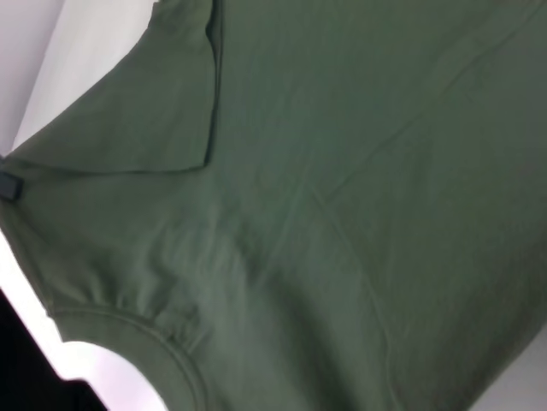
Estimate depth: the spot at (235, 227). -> 36.7 centimeters
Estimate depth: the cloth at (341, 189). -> 30.9 centimeters
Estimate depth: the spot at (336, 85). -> 33.3 centimeters
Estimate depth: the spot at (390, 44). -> 30.9 centimeters
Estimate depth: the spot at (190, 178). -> 42.5 centimeters
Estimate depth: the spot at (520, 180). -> 23.8 centimeters
